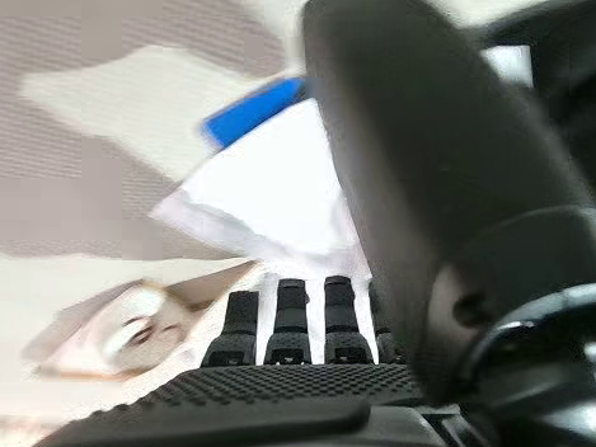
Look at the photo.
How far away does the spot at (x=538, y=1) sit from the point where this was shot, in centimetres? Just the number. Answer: 15.6
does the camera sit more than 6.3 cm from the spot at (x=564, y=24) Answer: Yes
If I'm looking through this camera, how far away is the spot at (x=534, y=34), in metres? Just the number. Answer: 0.155
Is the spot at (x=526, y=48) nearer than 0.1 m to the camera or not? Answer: No
